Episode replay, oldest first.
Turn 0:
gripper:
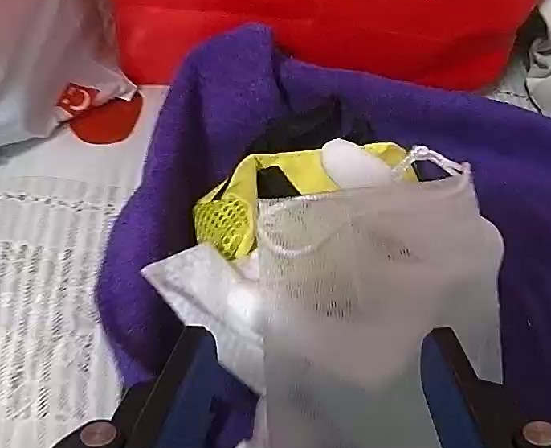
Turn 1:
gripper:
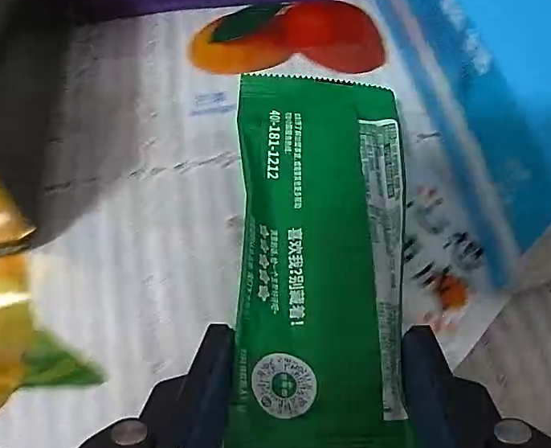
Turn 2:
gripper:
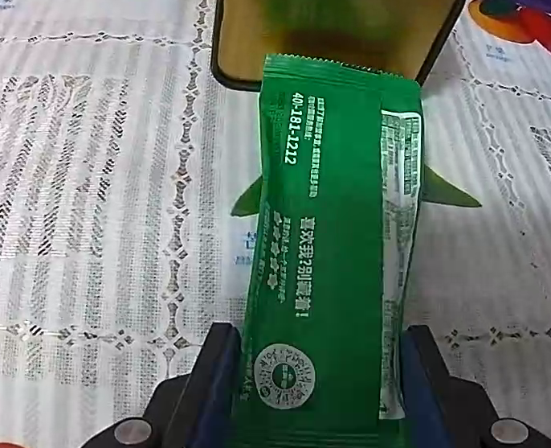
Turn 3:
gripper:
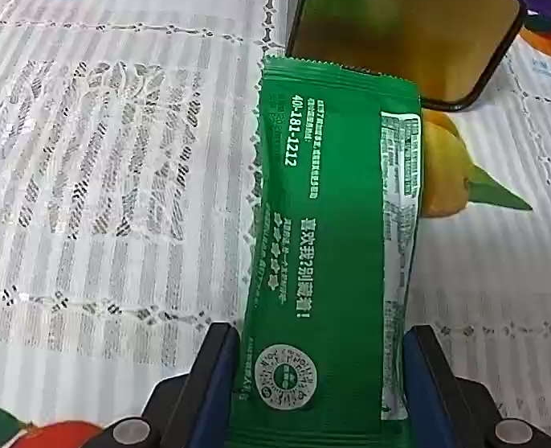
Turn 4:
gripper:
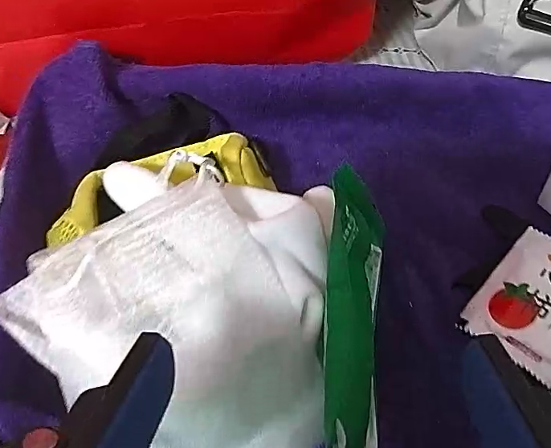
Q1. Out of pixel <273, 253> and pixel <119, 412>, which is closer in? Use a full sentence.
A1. Of the two, pixel <273, 253> and pixel <119, 412>, the one nearest the camera is pixel <119, 412>.

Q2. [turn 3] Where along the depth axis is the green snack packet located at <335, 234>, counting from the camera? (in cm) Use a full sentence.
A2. The distance between the lens and the green snack packet located at <335, 234> is 13.3 centimeters.

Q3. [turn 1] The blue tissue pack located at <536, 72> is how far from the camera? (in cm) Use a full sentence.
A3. The blue tissue pack located at <536, 72> has a depth from the camera of 11.3 centimeters.

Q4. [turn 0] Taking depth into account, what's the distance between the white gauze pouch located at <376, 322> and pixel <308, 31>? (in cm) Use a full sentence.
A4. The real-world distance between the white gauze pouch located at <376, 322> and pixel <308, 31> is approximately 15.4 centimeters.

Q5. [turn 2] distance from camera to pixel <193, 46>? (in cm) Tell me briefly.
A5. The camera is separated from pixel <193, 46> by 18.7 centimeters.

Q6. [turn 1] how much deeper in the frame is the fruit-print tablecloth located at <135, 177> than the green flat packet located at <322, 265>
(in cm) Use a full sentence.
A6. The depth of the fruit-print tablecloth located at <135, 177> exceeds that of the green flat packet located at <322, 265> by 3.3 centimeters.

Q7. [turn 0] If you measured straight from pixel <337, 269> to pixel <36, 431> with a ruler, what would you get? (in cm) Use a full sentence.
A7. Measured in 3D, the distance from pixel <337, 269> to pixel <36, 431> is 13.4 centimeters.

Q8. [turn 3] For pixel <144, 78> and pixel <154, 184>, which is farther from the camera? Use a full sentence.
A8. Between pixel <144, 78> and pixel <154, 184>, the more distant from the lens is pixel <144, 78>.

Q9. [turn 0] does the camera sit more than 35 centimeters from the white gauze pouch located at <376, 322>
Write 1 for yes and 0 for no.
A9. 0

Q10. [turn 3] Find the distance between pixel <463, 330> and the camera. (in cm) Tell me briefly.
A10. Pixel <463, 330> has a depth from the camera of 14.0 centimeters.

